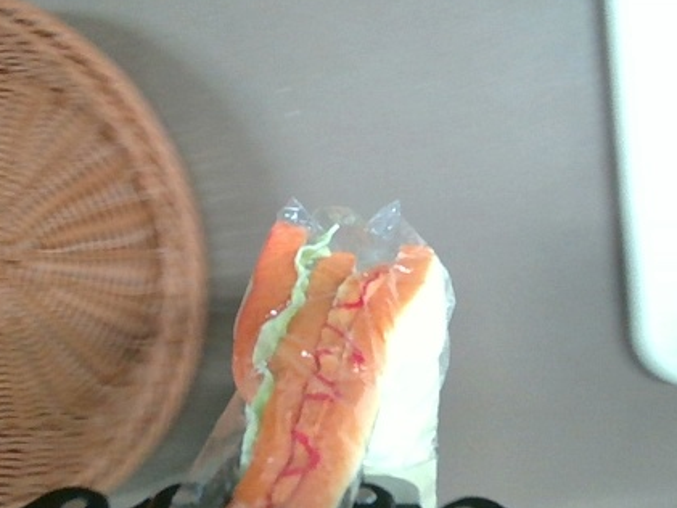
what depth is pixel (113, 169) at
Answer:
about 354 millimeters
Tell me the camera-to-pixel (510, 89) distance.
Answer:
about 338 millimeters
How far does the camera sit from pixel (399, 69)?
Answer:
about 344 millimeters
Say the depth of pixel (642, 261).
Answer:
about 339 millimeters
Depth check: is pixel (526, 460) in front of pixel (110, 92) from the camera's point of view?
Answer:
no
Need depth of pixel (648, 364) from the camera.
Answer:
about 346 millimeters
